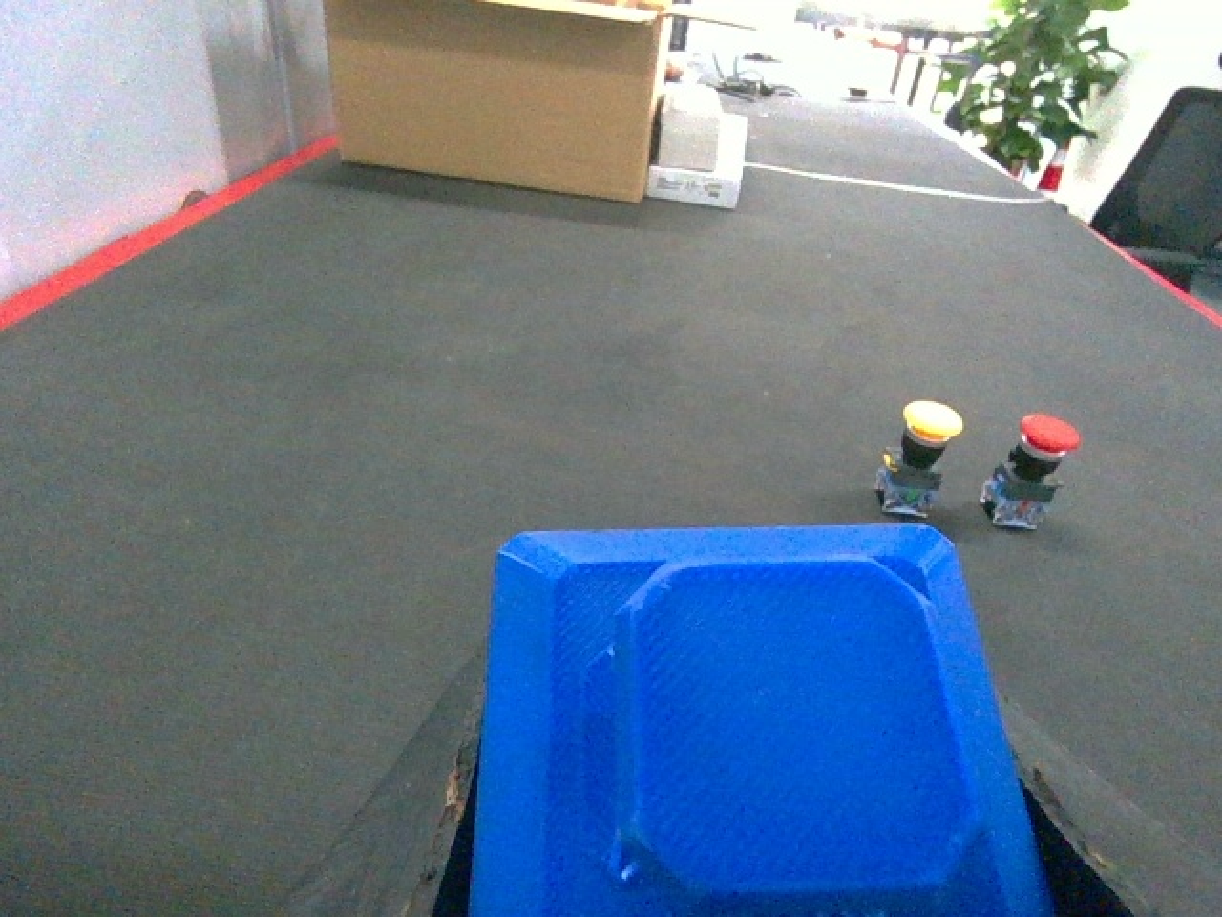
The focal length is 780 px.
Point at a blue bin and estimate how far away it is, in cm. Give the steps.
Pixel: (739, 721)
Edge pixels: (485, 721), (999, 721)
Span in pixels = 999 - 485 = 514 px
True span ≈ 4.6 cm
Distance = focal length · true span / span in pixels = 780 · 4.6 / 514 = 7.0 cm
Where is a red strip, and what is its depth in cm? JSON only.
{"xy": [96, 266], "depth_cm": 77.6}
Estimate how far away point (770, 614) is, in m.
0.068
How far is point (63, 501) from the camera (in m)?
0.479
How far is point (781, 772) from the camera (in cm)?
6.3
